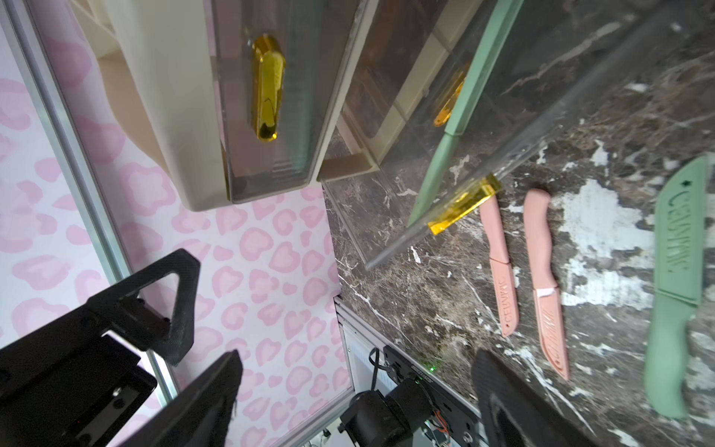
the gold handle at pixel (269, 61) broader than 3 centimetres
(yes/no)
No.

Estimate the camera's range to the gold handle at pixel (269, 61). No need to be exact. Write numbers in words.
Eleven centimetres.

